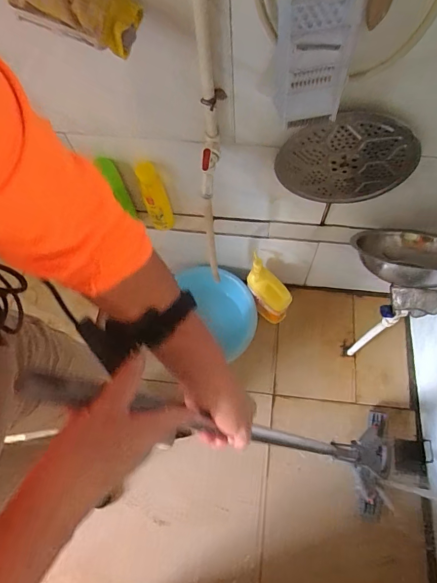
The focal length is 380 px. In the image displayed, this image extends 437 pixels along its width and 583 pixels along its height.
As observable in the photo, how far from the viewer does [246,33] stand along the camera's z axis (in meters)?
0.573

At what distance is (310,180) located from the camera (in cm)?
81.6

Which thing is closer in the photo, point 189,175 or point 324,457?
point 189,175

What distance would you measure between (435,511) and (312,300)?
2.242 ft

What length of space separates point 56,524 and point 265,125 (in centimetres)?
67.1

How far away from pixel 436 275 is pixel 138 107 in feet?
2.265

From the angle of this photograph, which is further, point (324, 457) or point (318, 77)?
point (324, 457)

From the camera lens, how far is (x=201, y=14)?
21.57 inches

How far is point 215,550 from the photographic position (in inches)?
39.26

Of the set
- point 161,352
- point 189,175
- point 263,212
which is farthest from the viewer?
point 263,212

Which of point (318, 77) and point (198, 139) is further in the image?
point (198, 139)

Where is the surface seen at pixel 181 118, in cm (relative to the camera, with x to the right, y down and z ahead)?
(-7.0, -33.9, 73.7)

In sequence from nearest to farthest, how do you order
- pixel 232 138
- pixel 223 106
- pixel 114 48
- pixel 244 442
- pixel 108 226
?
pixel 108 226 → pixel 244 442 → pixel 114 48 → pixel 223 106 → pixel 232 138

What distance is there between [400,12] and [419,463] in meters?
1.096

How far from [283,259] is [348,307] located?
1.059ft

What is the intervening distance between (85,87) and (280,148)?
378 millimetres

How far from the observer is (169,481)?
1.101 meters

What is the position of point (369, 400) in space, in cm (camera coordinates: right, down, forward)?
(47.5, 33.9, 116.2)

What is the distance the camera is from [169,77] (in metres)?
0.642

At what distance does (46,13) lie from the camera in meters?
0.497

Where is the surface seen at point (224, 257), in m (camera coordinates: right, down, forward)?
(0.023, -0.108, 1.181)

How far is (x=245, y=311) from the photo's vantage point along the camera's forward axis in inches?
48.34

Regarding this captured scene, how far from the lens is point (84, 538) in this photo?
102.6cm
